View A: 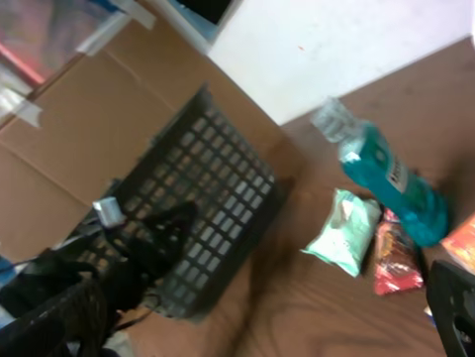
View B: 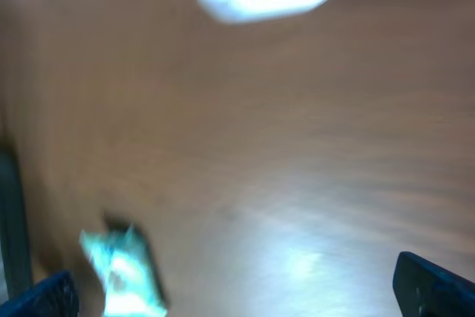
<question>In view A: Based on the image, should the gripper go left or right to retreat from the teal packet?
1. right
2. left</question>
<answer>2</answer>
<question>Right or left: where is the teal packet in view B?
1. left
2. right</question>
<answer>1</answer>
